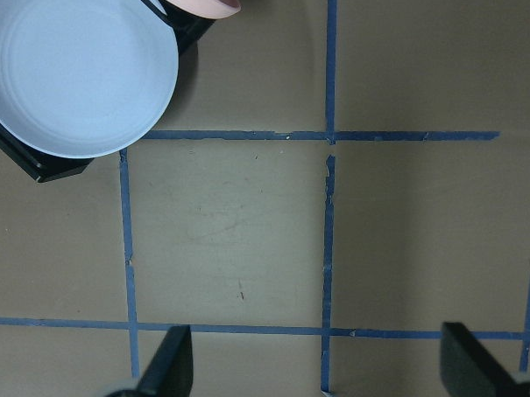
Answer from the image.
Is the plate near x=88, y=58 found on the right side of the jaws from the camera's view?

No

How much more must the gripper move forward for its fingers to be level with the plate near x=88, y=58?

0.303 m

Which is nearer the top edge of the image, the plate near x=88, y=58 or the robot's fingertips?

The plate near x=88, y=58

